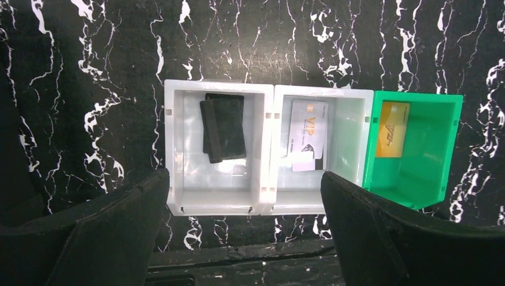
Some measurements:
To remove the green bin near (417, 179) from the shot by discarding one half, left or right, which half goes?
right

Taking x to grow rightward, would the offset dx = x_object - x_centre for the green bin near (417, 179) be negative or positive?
positive

